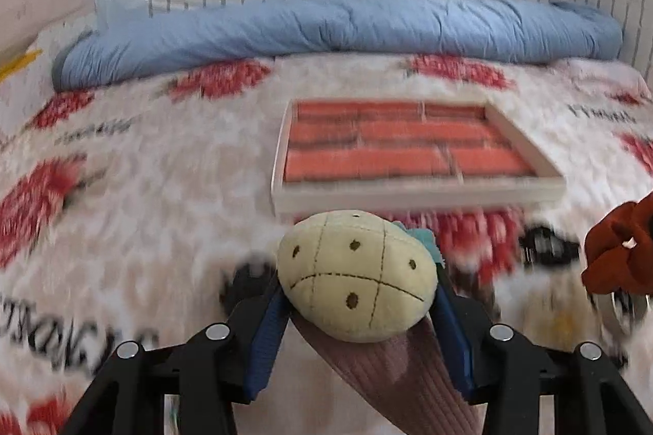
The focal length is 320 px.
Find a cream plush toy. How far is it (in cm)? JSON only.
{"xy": [353, 273], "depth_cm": 9.4}
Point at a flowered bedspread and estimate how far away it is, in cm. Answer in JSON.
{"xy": [100, 229], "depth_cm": 26.5}
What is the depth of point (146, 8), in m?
0.908
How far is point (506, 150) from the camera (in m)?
0.418
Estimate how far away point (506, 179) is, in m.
0.363
